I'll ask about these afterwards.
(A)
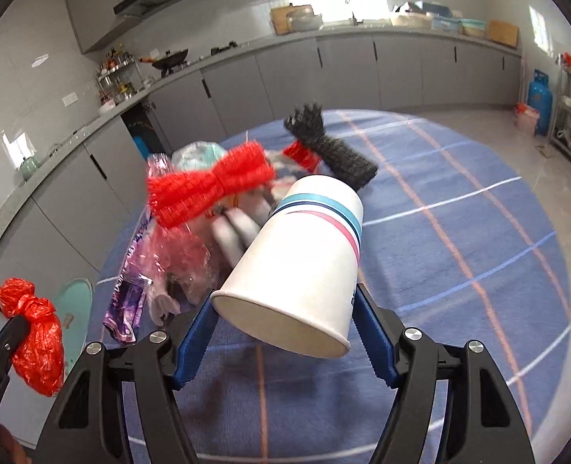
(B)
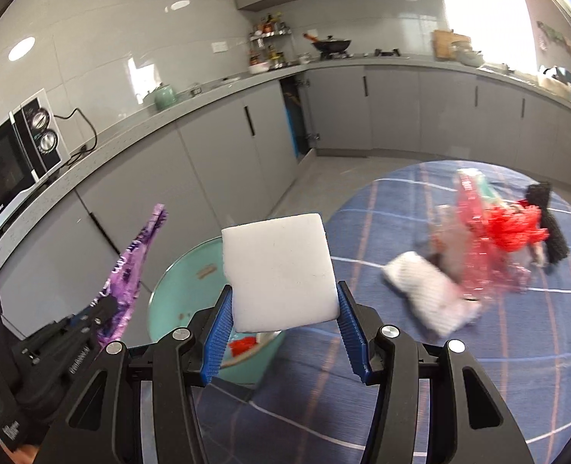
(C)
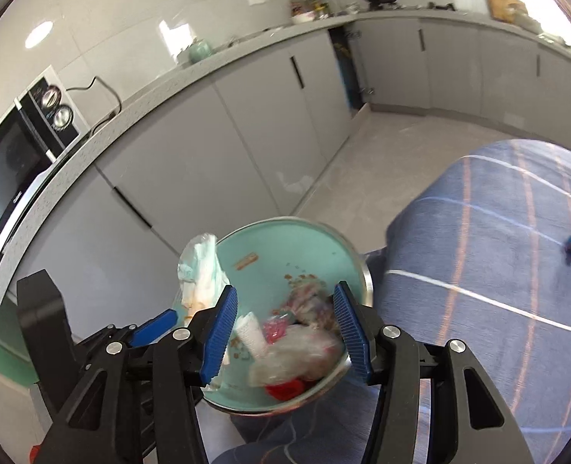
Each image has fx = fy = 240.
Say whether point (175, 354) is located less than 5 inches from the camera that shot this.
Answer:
yes
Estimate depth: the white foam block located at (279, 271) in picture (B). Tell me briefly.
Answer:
Close to 4.4 inches.
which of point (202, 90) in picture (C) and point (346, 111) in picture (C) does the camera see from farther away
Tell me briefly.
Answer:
point (346, 111) in picture (C)
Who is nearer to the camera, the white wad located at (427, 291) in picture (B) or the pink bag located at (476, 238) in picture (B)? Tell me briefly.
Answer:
The closer one is the pink bag.
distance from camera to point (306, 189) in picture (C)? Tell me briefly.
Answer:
42.9 inches from the camera.
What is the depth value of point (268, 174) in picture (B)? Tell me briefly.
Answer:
Depth: 48.4 inches.
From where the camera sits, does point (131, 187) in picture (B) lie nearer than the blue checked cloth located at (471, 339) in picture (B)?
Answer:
no
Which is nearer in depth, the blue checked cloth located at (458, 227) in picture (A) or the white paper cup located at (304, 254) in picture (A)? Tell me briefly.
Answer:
That's the white paper cup.
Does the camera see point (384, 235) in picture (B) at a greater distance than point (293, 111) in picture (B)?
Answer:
no
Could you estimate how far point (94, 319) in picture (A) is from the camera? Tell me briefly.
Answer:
I'd say 7.8 inches.
